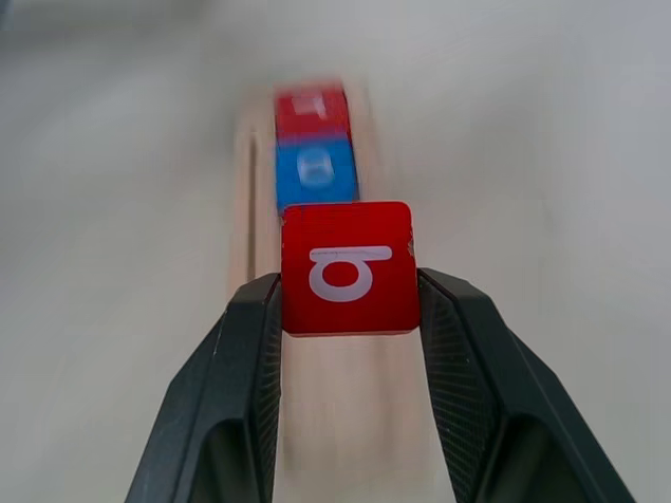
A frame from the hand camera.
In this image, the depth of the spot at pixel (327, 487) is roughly 5.2 inches.
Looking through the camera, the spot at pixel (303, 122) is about 6.9 inches away.
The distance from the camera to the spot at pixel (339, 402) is 5.7 inches.
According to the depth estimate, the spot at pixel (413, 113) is 7.8 inches from the camera.
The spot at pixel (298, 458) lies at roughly 5.4 inches from the camera.
